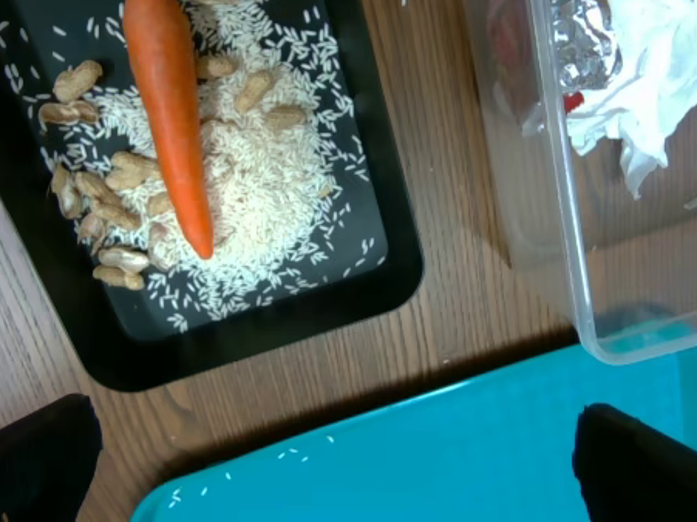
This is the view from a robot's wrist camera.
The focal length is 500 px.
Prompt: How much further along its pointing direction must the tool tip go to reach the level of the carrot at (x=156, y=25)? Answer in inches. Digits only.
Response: 7.0

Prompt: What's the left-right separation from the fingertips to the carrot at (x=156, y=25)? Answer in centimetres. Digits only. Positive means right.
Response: -8.3

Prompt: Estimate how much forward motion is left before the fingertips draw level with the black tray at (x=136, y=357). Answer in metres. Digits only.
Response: 0.161

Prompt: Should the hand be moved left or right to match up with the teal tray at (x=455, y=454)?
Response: right

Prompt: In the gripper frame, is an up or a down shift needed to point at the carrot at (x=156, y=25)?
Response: up

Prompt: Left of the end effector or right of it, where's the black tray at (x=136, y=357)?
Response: left

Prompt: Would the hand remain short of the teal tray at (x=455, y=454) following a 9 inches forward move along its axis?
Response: No.

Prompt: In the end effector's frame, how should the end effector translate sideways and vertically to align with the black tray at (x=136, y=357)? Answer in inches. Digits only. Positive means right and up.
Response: -4.6, -4.5

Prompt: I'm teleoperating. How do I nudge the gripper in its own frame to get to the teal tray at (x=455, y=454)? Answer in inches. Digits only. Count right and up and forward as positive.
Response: 3.3, -8.5, 7.2

